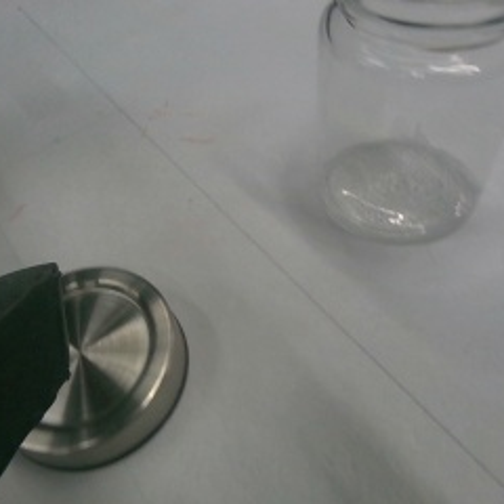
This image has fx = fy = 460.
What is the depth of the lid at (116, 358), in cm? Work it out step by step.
True size ≈ 6.9 cm
Endpoints: (89, 468), (137, 277)
Size in the image = √((137 - 89)² + (468 - 277)²) = 197 px
Depth = focal length × true size / size in the image = 460 × 6.9 / 197 = 16.1 cm
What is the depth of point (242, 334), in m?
0.18
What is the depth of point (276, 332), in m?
0.18
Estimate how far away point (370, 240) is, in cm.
20.4
